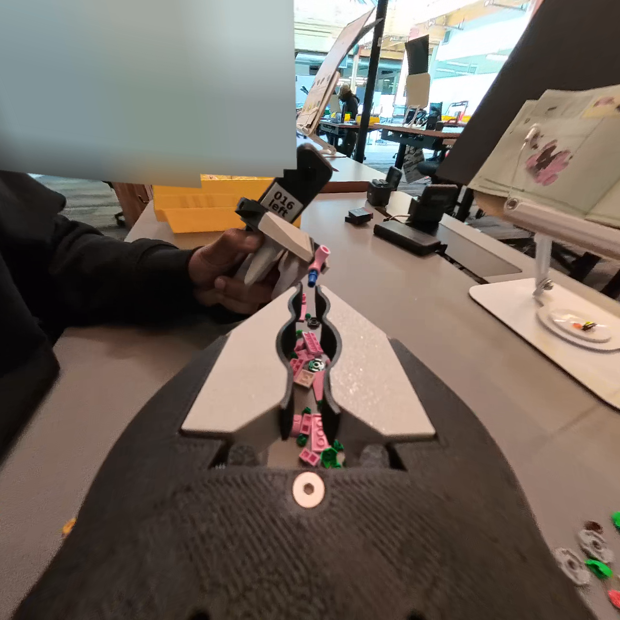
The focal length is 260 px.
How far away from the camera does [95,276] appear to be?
0.956ft

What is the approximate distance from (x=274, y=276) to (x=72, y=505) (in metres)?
0.222

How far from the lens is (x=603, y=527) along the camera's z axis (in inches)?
6.99

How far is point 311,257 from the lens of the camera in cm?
16.0

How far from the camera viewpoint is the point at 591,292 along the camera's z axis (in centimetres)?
41.9

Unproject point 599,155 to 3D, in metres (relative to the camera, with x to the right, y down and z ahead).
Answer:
(0.265, -0.142, 0.238)

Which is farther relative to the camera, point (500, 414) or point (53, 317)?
point (53, 317)

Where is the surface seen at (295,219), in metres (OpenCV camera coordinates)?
(-0.017, -0.106, 0.302)

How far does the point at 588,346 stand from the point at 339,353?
385 millimetres

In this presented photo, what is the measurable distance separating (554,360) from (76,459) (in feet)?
1.530

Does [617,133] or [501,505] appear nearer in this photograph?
[501,505]

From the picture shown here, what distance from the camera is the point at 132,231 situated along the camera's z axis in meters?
0.529

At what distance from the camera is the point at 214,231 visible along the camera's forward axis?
0.541 m

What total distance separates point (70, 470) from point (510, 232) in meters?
3.241

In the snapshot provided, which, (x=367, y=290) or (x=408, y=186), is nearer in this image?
(x=367, y=290)

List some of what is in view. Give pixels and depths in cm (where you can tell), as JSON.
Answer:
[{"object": "yellow bin", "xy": [208, 204], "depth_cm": 50.2}, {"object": "stand", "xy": [544, 262], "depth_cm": 35.0}, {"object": "blue pin", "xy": [312, 278]}]

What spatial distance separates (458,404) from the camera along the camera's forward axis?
0.233 ft

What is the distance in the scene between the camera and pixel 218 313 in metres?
0.296
